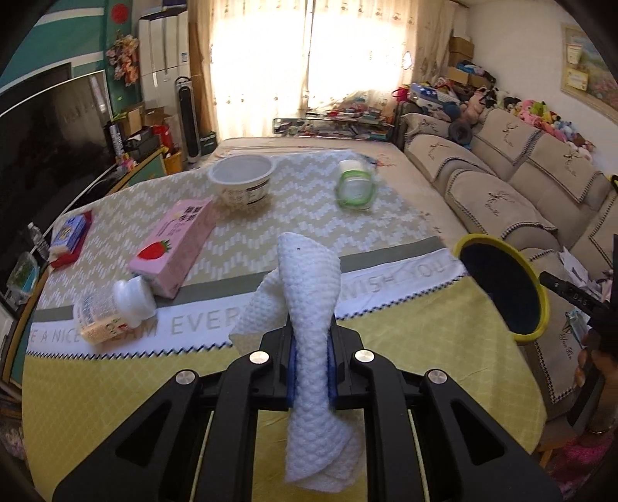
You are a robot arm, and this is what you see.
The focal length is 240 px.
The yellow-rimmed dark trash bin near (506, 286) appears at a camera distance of 37.0 centimetres.
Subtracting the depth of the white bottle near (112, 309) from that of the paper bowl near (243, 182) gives 12.7 centimetres.
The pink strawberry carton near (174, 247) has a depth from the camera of 20.7 centimetres.
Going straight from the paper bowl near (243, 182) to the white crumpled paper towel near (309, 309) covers 22.2 centimetres.
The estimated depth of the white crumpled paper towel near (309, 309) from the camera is 10.1 centimetres.
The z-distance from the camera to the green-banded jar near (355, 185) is 31.4 centimetres.
